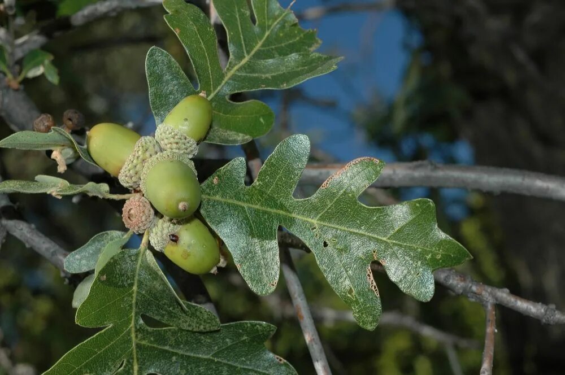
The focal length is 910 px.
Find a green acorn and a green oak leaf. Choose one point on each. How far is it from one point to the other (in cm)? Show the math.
Green acorn: pixel (171, 184), depth ~ 21.7 cm
Green oak leaf: pixel (326, 229), depth ~ 23.4 cm
Difference in the image plane ~ 4.0 cm
Depth difference = 23.4 - 21.7 = 1.7 cm
Distance = sqrt(difference in the image plane**2 + depth difference**2) = sqrt(4.0**2 + 1.7**2) = 4.3 cm
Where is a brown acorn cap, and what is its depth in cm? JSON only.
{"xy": [138, 214], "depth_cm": 22.7}
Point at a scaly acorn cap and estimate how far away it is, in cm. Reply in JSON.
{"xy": [164, 157], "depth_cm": 22.7}
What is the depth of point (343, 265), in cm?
23.2
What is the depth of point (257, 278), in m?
0.231
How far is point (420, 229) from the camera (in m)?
0.231
